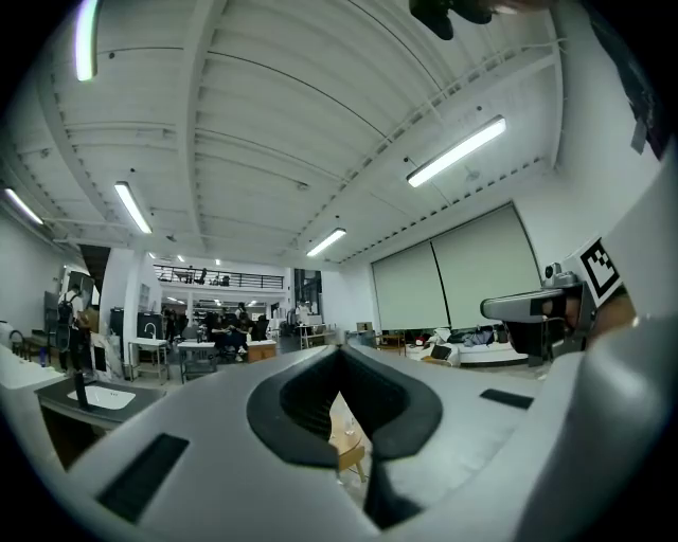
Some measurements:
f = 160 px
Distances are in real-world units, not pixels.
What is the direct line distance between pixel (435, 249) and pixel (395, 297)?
1.49 meters
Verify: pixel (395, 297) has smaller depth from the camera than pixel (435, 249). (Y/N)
N
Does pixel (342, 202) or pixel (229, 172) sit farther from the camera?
pixel (342, 202)
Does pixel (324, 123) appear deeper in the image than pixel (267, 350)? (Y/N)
N
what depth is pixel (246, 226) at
2.65 meters
